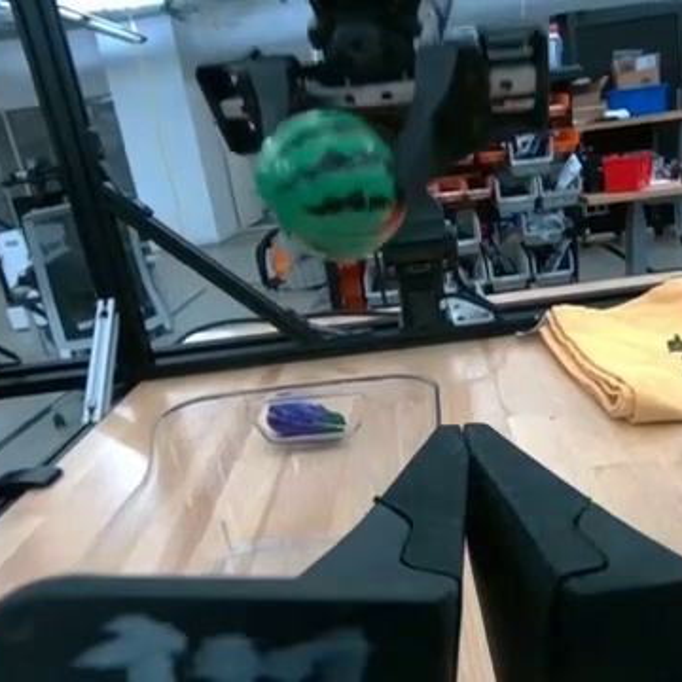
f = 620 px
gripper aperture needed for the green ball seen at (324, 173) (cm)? 6.4 centimeters
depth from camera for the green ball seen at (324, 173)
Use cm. 23.9 centimeters
